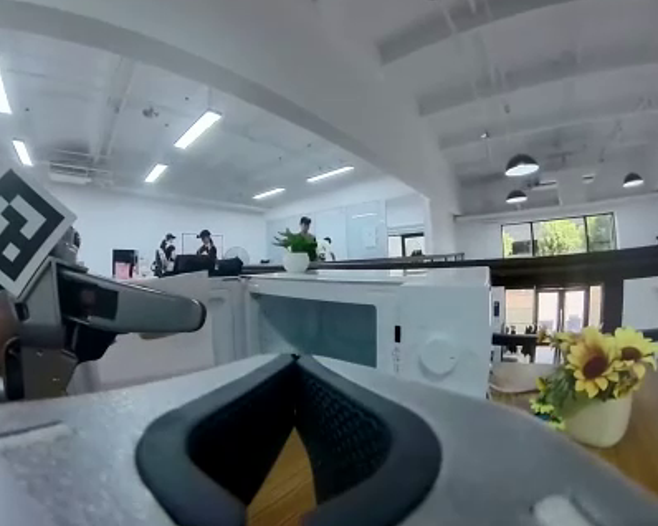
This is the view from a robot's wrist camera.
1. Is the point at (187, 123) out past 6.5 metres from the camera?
nope
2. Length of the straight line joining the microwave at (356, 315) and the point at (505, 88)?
about 4.43 metres
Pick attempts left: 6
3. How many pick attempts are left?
6 attempts
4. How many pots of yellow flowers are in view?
There is one pot of yellow flowers.
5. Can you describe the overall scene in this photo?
The view is from a gripper's camera in a bright, white-walled room with ceiling lights, with dark gripper fingers in the foreground. A white appliance with a dial stands ahead with a potted plant on top, and a pot of yellow flowers sits to the right. Several people in dark caps are in the background, and part of a robotic device with a black-and-white marker is on the left.
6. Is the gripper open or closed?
Closed, with the fingertips touching
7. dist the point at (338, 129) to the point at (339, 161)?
about 2.99 metres
